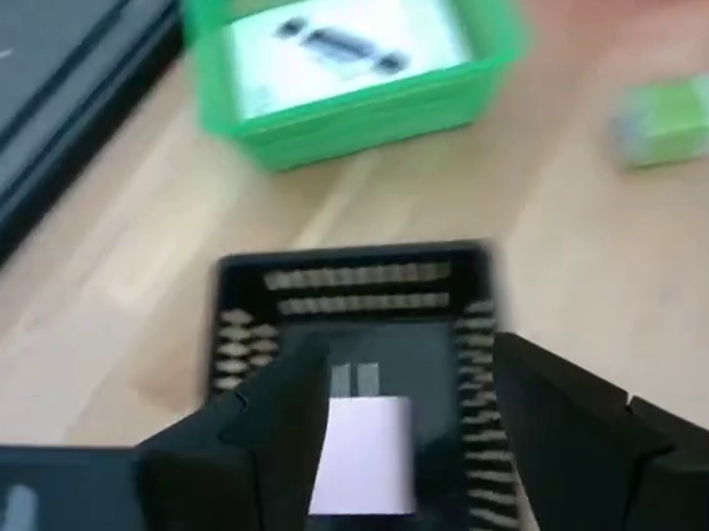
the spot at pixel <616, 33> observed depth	10.9 inches
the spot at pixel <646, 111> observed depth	8.7 inches
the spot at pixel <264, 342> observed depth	7.9 inches
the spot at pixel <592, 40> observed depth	10.9 inches
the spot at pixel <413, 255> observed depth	7.2 inches
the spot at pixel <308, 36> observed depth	10.1 inches
